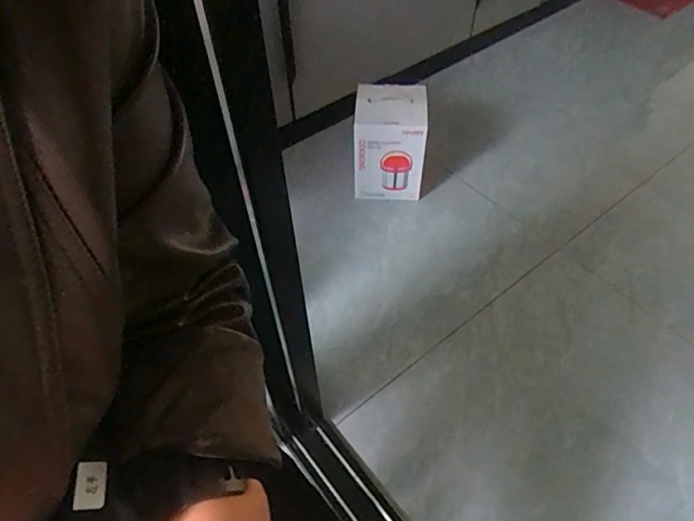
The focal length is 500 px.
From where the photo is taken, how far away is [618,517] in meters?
0.876

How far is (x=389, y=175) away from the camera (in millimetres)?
1293

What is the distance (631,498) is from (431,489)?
360 millimetres

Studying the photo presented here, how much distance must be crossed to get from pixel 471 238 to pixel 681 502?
0.691 meters

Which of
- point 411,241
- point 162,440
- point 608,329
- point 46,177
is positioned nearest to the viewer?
point 46,177

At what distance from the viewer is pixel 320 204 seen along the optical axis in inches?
51.93

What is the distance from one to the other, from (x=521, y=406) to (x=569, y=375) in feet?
0.437

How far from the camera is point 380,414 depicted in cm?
99.5

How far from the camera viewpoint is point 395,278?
122.5 cm

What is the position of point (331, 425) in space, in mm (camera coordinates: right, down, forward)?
(-30, 321, 967)

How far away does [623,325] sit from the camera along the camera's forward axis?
1127mm

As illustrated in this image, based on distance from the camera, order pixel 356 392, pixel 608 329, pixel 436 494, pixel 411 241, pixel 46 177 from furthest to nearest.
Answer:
pixel 411 241 → pixel 608 329 → pixel 356 392 → pixel 436 494 → pixel 46 177

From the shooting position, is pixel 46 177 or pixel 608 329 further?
pixel 608 329

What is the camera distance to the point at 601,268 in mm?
1222

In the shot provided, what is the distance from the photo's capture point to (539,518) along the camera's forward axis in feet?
2.884

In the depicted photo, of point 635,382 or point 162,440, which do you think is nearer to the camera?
point 162,440

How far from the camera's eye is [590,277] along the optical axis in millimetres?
1212

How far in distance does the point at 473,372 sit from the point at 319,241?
0.479 metres

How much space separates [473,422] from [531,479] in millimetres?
141

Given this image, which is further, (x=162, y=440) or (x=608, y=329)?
(x=608, y=329)

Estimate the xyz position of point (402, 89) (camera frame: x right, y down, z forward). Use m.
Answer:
(0.142, -0.435, 1.260)

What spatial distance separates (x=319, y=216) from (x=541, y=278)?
0.573 m

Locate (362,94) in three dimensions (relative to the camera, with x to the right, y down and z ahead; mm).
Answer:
(41, -421, 1260)
